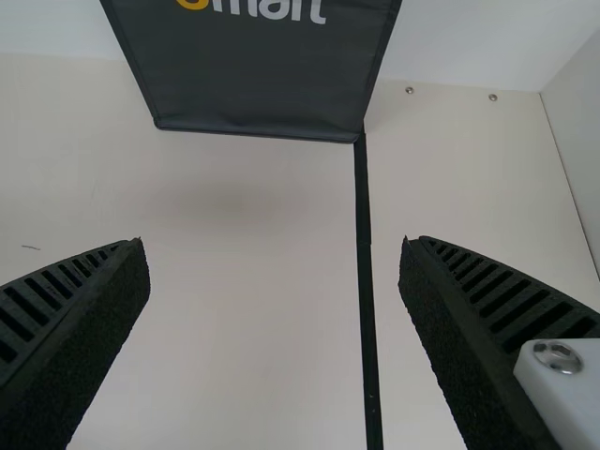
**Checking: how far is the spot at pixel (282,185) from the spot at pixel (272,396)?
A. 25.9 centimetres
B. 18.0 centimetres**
A

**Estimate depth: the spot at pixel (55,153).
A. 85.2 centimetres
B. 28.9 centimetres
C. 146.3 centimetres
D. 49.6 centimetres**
D

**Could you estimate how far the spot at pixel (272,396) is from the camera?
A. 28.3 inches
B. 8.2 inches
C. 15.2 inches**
C

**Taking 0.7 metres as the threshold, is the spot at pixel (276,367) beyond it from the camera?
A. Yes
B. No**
B

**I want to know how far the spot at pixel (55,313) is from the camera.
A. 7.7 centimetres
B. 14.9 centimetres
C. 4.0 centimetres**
A

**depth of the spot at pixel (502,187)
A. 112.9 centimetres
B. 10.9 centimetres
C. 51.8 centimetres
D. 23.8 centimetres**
C

